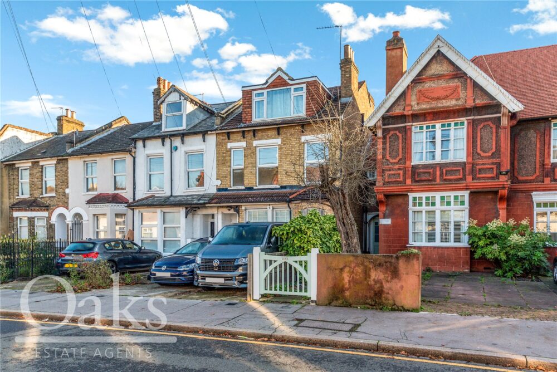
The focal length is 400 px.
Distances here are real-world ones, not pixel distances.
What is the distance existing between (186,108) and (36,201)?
1181 centimetres

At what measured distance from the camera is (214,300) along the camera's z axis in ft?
33.7

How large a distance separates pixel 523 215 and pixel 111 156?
67.0ft

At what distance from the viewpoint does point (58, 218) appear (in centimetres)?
2456

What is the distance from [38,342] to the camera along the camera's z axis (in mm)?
7262

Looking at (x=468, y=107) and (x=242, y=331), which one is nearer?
(x=242, y=331)

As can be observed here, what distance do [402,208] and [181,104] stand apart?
12697mm

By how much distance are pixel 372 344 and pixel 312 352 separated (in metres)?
1.00

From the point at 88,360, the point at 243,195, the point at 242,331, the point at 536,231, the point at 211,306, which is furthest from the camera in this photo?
the point at 243,195

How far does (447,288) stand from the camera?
38.0ft

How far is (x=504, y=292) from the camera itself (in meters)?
11.0

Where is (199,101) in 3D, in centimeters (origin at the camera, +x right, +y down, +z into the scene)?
(-438, -472, 2248)

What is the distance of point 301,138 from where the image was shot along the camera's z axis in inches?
736

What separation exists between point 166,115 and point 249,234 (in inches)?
490

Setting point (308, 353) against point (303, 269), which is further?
point (303, 269)

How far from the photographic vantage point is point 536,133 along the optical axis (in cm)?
1518

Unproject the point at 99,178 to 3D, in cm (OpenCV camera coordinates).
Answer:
(-1028, -43, 2325)

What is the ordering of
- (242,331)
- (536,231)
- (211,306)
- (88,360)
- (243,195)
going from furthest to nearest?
(243,195) → (536,231) → (211,306) → (242,331) → (88,360)

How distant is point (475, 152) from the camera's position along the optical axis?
1524 cm

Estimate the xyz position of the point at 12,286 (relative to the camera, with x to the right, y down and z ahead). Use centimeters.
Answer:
(-896, 339, 1363)

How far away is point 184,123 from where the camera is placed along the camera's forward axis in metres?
21.6

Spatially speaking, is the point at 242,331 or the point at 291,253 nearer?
the point at 242,331

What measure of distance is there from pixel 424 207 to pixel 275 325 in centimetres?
1032
